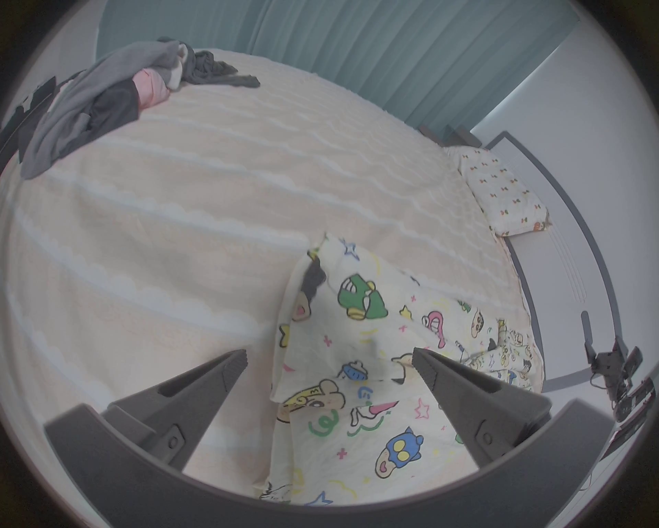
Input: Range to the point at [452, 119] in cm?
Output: 99.6 centimeters.
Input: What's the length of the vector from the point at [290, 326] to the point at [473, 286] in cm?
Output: 34.3 centimeters.
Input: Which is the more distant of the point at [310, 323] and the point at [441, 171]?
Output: The point at [441, 171].
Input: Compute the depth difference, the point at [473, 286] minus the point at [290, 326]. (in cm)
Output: 15.8 centimeters.
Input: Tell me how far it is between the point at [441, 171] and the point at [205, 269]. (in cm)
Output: 77.8 centimeters.
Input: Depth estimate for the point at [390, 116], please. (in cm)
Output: 72.1 centimeters.
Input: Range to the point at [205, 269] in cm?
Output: 11.5 centimeters.
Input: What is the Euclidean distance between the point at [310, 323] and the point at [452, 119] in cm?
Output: 180.6 centimeters.
